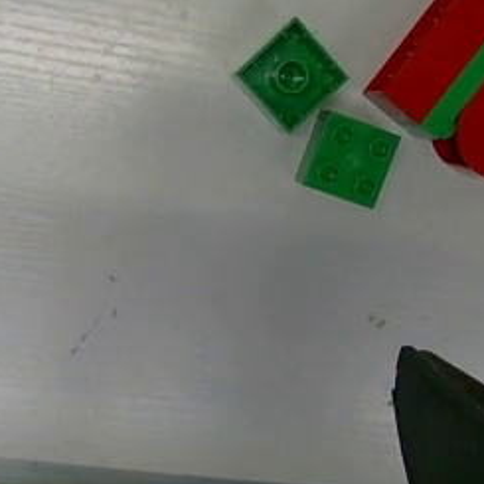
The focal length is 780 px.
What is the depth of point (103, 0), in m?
0.31
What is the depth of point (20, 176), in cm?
32.3
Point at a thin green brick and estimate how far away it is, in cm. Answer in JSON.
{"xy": [293, 74], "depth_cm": 31.0}
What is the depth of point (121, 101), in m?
0.32
